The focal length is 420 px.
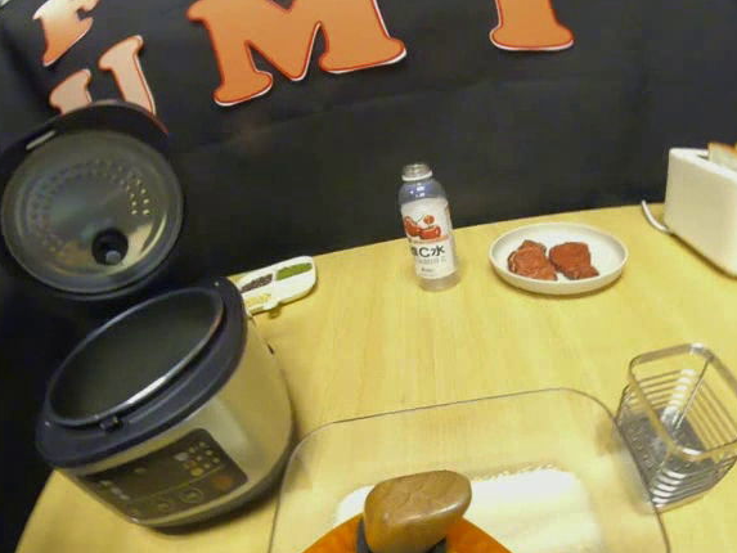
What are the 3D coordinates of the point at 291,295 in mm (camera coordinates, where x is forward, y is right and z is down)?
(695, -132, 34)

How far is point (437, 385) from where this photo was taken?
41.6 centimetres

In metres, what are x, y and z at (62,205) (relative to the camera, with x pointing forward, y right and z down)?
(0.335, -0.319, -0.100)

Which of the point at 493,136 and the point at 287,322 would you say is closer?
the point at 287,322

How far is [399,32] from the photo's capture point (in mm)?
617

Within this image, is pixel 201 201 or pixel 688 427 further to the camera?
pixel 201 201

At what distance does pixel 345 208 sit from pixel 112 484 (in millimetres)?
687

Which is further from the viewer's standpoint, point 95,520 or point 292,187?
point 292,187

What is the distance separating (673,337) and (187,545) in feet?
1.895

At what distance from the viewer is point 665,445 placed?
0.641ft

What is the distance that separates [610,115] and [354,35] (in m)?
0.506

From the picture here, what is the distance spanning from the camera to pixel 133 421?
0.247m

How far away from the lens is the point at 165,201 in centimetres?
39.0

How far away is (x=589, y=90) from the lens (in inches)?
24.77

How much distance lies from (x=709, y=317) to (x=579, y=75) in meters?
0.547

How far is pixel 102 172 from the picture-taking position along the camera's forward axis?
339mm

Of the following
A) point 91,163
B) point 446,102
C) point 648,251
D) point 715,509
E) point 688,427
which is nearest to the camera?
point 715,509

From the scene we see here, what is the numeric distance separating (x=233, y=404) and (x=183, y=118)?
2.313 feet

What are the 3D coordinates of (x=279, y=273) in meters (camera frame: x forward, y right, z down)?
(0.798, -0.175, -0.010)

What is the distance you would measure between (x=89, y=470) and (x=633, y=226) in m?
0.859

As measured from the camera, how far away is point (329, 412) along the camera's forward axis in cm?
41.8

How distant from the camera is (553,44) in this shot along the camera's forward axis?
590 mm

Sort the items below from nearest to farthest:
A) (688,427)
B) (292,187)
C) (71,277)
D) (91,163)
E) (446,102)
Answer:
1. (688,427)
2. (91,163)
3. (71,277)
4. (446,102)
5. (292,187)
